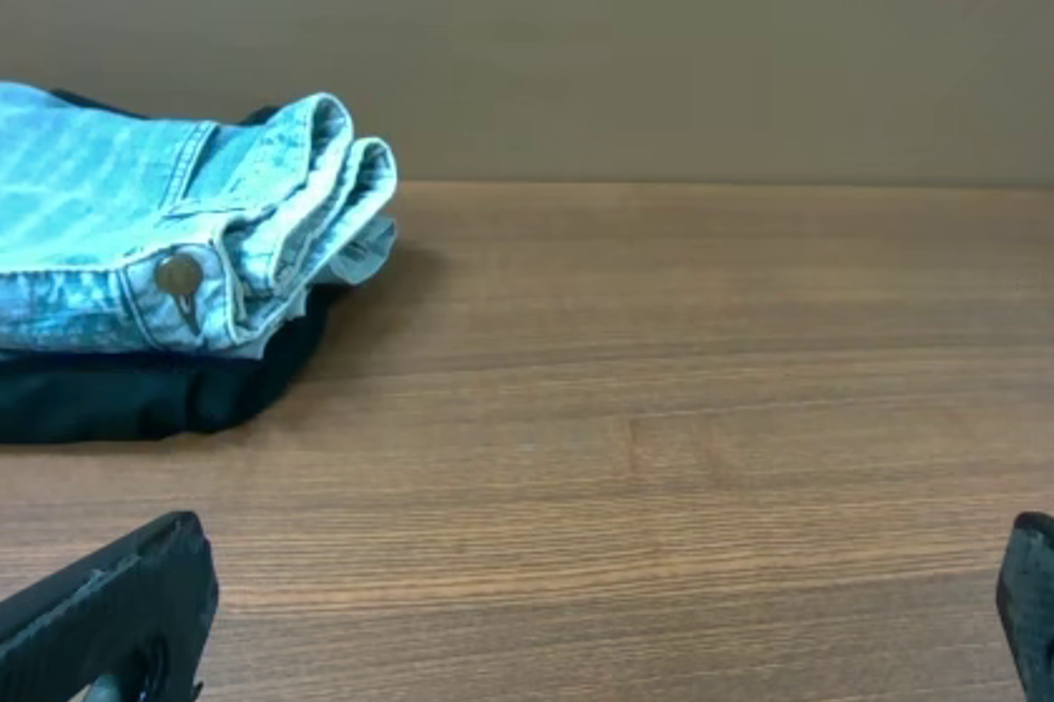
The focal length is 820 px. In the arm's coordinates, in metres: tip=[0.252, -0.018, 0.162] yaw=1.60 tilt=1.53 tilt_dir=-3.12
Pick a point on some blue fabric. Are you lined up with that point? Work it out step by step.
Blue fabric: at (6, 201)
Where the gripper would land if lowered vertically: below the picture
Offset right in the picture ≈ -0.294 m
Offset up in the picture ≈ 0.301 m
Picture right, in the arm's axes = (cos(yaw), sin(yaw)) = (cos(1.60), sin(1.60)) = (-0.029, 1.000)
Picture up, in the arm's axes = (-sin(yaw), cos(yaw)) = (-1.000, -0.029)
Move = offset right × picture right + offset up × picture up = -0.294 × (-0.029, 1.000) + 0.301 × (-1.000, -0.029) = (-0.292, -0.303) m
New position = tip + move = (0.252, -0.018) + (-0.292, -0.303) = (-0.040, -0.321) m
Distance to move = √((-0.292)² + (-0.303)²) = 0.421 m
Lined up (within 0.02 m)? 0.421 ≥ 0.02, so no
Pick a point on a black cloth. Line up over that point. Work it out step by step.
Black cloth: at (41, 399)
Where the gripper would land if lowered vertically: below the picture
Offset right in the picture ≈ -0.222 m
Offset up in the picture ≈ 0.198 m
Picture right, in the arm's axes = (cos(yaw), sin(yaw)) = (cos(1.60), sin(1.60)) = (-0.029, 1.000)
Picture up, in the arm's axes = (-sin(yaw), cos(yaw)) = (-1.000, -0.029)
Move = offset right × picture right + offset up × picture up = -0.222 × (-0.029, 1.000) + 0.198 × (-1.000, -0.029) = (-0.192, -0.228) m
New position = tip + move = (0.252, -0.018) + (-0.192, -0.228) = (0.060, -0.246) m
Distance to move = √((-0.192)² + (-0.228)²) = 0.298 m
Already lined up (within 0.02 m)? 0.298 ≥ 0.02, so no
